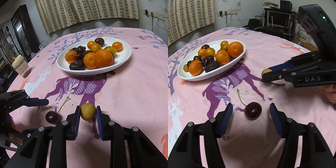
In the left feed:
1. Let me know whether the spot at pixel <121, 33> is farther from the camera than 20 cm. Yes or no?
Yes.
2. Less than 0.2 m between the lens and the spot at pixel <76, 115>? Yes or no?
Yes.
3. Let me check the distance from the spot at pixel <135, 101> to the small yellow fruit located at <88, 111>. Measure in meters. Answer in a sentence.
From the spot at pixel <135, 101> to the small yellow fruit located at <88, 111> it is 0.094 m.
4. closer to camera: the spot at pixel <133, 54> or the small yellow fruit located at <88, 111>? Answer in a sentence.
Of the small yellow fruit located at <88, 111> and the spot at pixel <133, 54>, the one nearer the lens is the small yellow fruit located at <88, 111>.
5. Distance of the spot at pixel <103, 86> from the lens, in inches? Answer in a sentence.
The range from the camera to the spot at pixel <103, 86> is 6.8 in.
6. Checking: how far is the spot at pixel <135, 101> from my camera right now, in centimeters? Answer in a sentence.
The z-distance from the camera to the spot at pixel <135, 101> is 12.6 cm.
